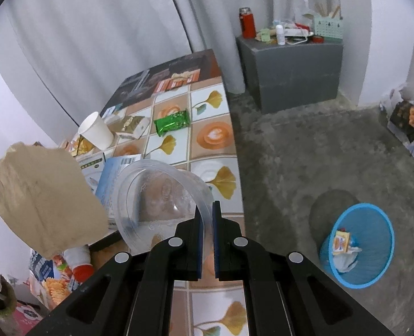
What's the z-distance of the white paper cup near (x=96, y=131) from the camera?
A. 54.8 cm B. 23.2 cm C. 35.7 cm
C
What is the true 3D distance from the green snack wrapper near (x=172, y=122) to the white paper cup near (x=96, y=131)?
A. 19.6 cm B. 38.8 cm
A
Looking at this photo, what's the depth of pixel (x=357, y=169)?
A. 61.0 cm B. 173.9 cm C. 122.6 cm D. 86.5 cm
A
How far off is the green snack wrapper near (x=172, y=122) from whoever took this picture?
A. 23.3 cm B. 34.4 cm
B
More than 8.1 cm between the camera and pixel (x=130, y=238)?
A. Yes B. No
A
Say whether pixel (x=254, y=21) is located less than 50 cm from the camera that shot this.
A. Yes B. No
B
